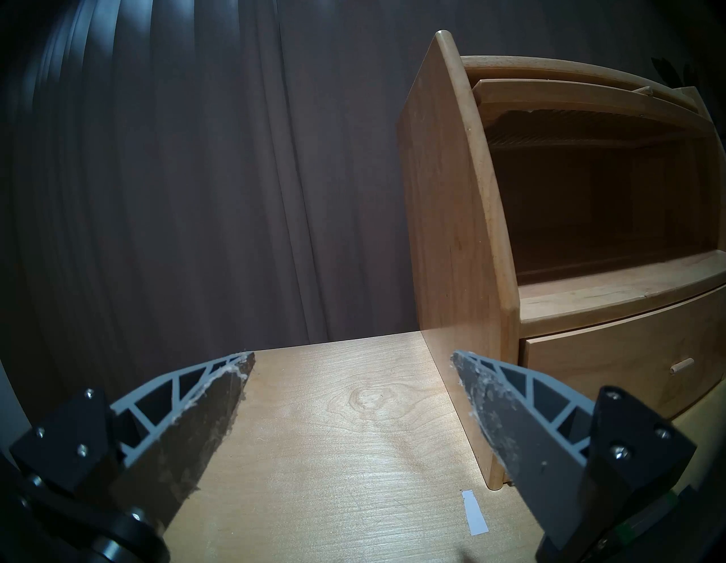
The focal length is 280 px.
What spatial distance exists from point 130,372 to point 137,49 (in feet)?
5.027

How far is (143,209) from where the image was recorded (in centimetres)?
104.0

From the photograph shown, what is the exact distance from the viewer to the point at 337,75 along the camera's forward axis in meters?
0.936

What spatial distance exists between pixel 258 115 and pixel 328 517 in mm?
1148

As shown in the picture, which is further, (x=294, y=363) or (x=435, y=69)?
(x=294, y=363)

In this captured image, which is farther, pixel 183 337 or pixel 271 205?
pixel 183 337

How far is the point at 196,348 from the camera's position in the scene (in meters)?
1.172

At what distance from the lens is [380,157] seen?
99.3 centimetres

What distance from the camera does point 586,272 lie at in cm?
24.6

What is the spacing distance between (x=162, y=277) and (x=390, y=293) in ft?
3.177

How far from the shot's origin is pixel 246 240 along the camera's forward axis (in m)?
1.059

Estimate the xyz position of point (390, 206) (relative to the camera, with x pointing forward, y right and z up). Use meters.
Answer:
(1.027, 0.120, 0.276)

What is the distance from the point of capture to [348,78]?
3.081 ft

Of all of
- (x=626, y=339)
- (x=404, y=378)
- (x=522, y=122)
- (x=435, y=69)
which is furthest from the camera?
(x=404, y=378)

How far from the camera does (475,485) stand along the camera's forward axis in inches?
9.06

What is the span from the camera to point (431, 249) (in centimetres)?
34.4

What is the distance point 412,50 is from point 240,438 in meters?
1.257

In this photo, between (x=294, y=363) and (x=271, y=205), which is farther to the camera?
(x=271, y=205)

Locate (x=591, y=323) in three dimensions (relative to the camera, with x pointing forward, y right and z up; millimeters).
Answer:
(179, 169, -31)

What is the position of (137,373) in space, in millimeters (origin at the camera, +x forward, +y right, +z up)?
(1221, -1110, -469)

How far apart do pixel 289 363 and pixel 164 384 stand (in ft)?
1.475

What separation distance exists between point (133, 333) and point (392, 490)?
143.8 centimetres

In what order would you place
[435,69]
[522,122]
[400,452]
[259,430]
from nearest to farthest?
[435,69] < [522,122] < [400,452] < [259,430]
